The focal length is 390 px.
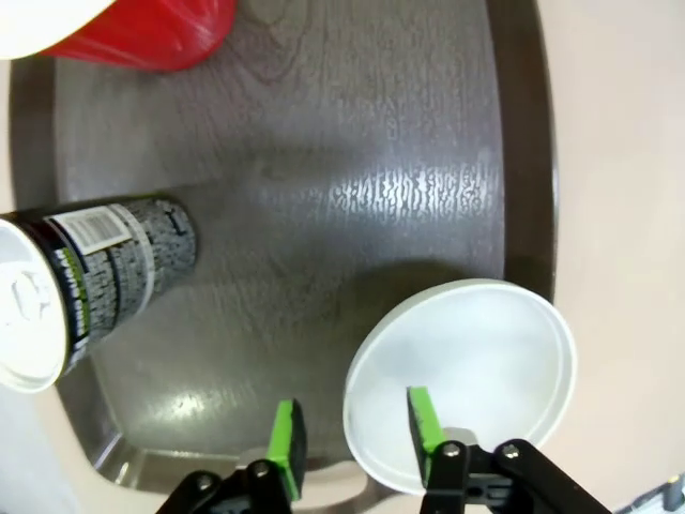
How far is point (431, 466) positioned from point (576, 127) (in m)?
0.22

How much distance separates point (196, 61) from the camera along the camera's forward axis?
0.16 meters

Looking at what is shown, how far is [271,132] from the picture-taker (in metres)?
0.18

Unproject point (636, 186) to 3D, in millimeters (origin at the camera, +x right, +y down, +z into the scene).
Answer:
(216, -56, 215)

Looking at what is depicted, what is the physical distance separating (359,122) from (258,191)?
6.0cm

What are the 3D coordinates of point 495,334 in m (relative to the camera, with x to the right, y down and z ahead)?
(0.086, 0.037, 0.194)

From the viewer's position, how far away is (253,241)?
0.19 meters

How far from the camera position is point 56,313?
0.09 meters

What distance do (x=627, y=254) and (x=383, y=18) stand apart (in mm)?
230

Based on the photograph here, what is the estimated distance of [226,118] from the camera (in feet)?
0.58

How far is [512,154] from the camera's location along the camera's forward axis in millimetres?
194

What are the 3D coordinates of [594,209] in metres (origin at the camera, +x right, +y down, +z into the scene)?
(0.171, -0.037, 0.214)

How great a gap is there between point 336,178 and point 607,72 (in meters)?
0.20

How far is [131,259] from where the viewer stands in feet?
0.43

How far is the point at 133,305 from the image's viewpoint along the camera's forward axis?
13.7 cm

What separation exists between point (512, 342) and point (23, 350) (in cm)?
22.0

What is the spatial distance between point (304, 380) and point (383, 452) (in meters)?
0.06

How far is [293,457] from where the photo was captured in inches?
4.05
